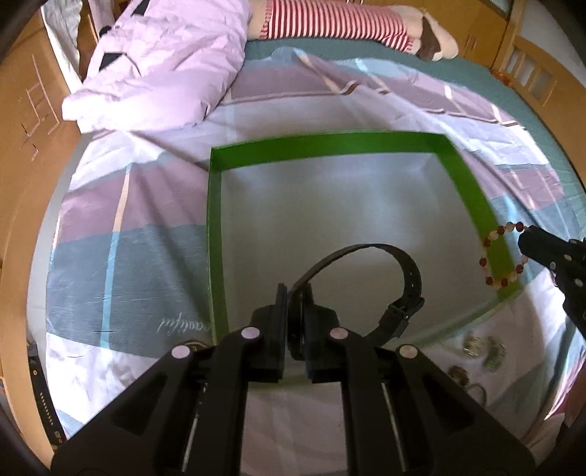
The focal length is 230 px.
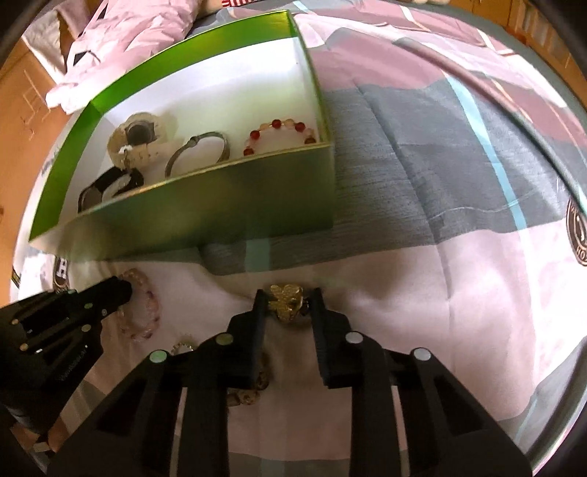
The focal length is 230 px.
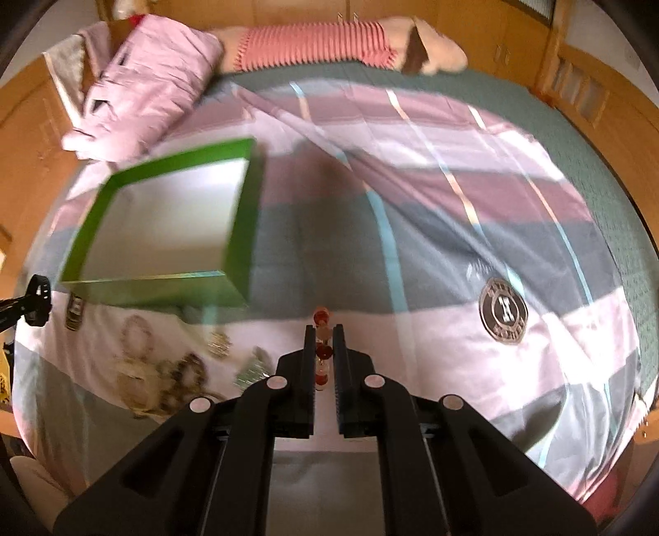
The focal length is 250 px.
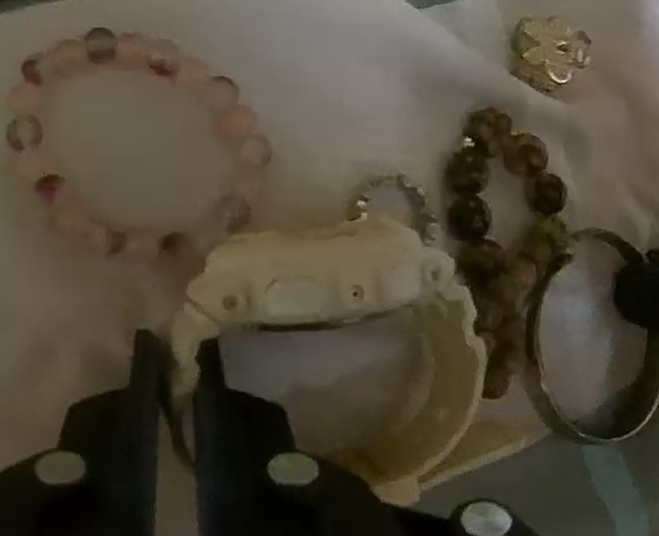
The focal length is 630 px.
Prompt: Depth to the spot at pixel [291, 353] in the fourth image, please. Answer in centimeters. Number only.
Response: 13.6

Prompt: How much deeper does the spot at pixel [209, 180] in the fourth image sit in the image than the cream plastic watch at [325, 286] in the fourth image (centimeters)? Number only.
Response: 2.7

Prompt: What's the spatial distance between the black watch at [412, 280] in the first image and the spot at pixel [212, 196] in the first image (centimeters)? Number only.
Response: 16.3

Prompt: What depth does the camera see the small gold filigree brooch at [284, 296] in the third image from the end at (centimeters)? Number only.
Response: 11.6

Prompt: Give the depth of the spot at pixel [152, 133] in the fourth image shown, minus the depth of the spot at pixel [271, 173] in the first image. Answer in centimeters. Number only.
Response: -11.0

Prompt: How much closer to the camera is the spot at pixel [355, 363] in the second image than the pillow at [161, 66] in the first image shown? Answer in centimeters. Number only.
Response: 20.9

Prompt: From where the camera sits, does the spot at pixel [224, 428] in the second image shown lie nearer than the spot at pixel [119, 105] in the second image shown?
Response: Yes

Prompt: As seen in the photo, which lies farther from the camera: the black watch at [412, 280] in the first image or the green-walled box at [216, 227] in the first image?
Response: green-walled box

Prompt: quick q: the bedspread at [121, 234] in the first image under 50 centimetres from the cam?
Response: Yes

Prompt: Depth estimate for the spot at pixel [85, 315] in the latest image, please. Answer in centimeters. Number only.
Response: 12.0

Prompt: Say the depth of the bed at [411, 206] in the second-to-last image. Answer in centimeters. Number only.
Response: 29.6

